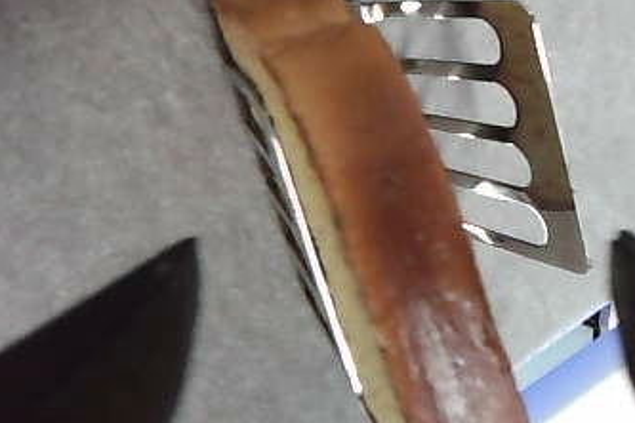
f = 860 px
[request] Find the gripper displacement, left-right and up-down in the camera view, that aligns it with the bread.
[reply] Right by 0.004 m / down by 0.009 m.
